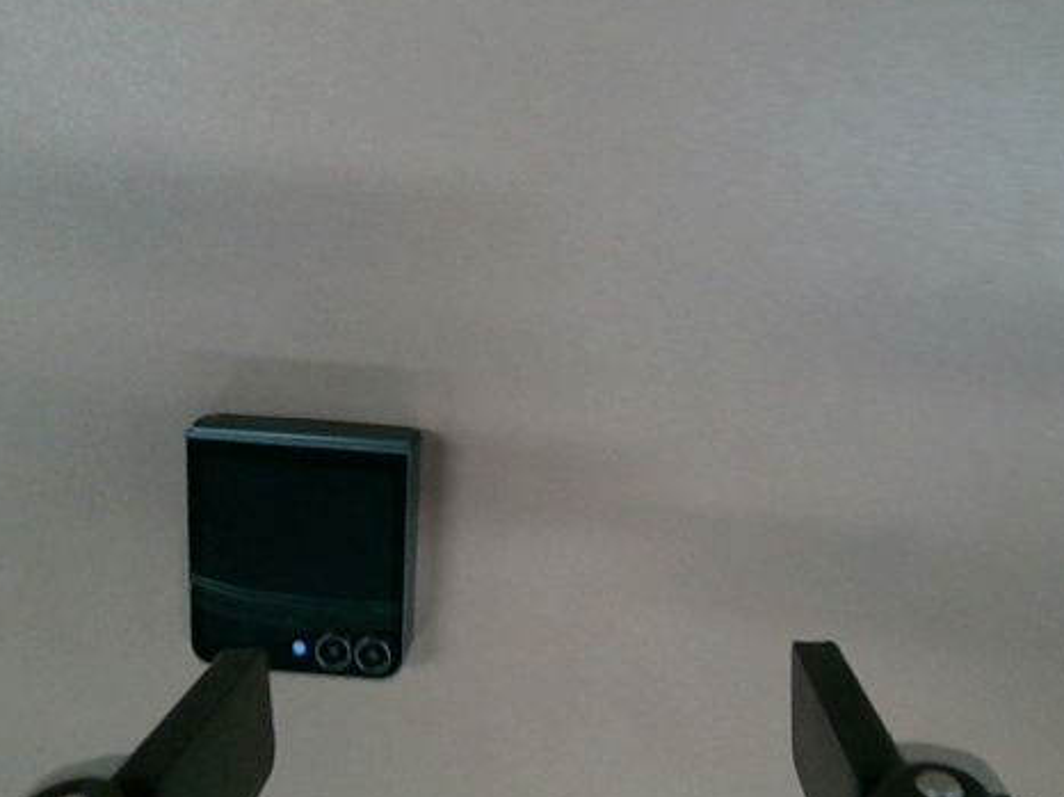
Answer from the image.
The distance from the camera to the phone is 277mm.
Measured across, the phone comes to 70mm.
